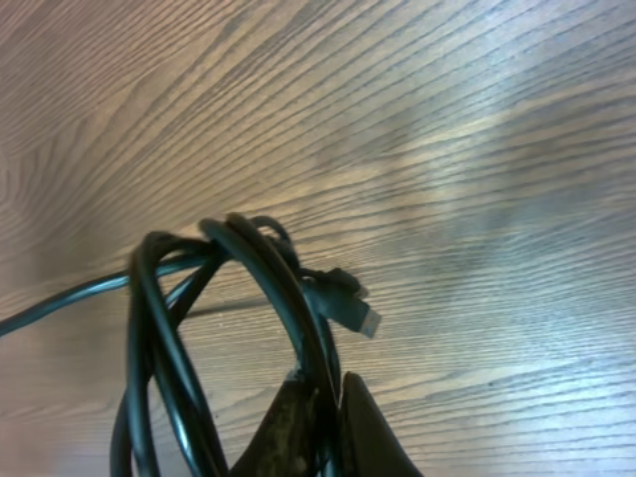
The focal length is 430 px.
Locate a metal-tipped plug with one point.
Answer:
(361,316)

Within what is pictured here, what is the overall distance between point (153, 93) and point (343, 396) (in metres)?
0.323

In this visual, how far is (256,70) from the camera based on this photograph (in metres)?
0.293

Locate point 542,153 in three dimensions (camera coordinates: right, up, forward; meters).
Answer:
(0.125, 0.048, 0.233)

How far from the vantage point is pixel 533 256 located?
0.835 ft

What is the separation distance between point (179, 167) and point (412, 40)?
206 millimetres

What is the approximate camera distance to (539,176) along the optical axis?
238 mm

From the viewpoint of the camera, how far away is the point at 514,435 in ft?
0.989

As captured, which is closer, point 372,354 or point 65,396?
point 372,354

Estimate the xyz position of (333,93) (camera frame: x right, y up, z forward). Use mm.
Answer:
(10, 93, 275)

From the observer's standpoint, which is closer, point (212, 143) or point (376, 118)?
point (376, 118)

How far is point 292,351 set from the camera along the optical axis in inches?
14.44

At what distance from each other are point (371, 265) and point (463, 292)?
0.213ft

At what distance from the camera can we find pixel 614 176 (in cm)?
22.2

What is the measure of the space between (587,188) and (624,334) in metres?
0.093

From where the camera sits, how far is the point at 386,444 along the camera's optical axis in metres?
0.063

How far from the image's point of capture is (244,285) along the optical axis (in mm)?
365

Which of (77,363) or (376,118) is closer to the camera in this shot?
(376,118)
